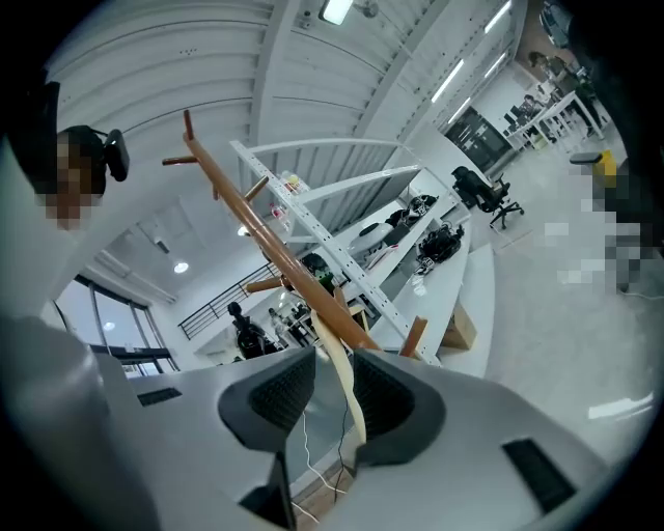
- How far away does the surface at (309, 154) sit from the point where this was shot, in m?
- 0.939 m.
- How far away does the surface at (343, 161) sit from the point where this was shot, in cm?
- 126.4 cm.
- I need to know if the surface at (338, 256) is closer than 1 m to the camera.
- Yes.
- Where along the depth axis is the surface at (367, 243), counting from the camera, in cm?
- 112.4 cm.
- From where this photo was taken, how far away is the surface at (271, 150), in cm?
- 70.9 cm.
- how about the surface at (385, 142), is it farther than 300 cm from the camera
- No.
